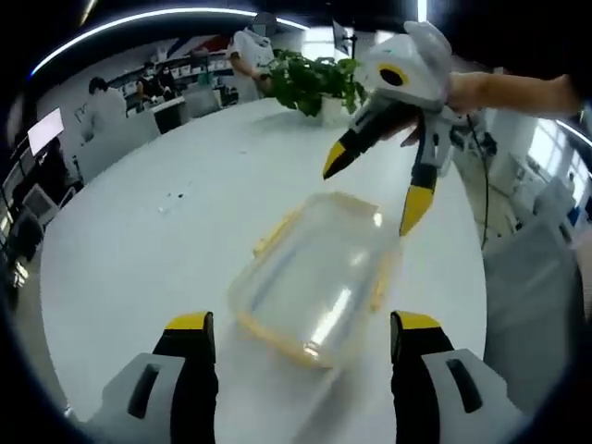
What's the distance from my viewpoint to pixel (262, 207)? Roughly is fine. Approximately 32 centimeters.
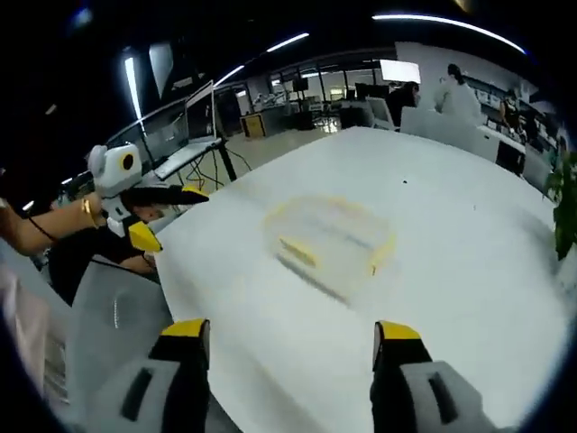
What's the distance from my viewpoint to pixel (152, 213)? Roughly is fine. Approximately 26 centimeters.
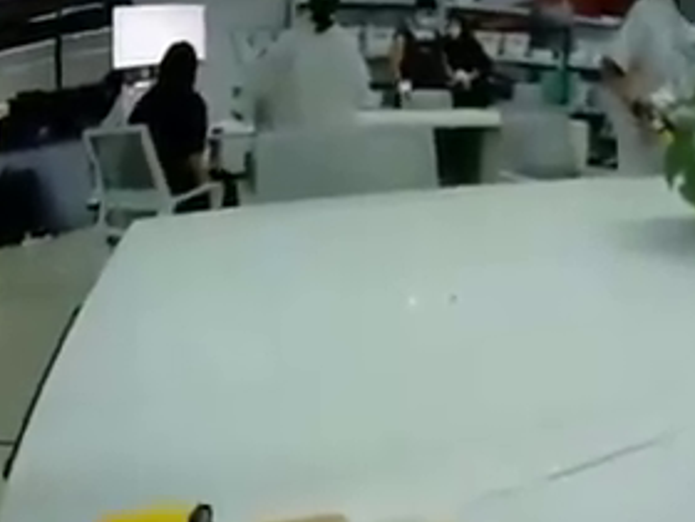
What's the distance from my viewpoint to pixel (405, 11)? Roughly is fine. Approximately 474 centimeters.
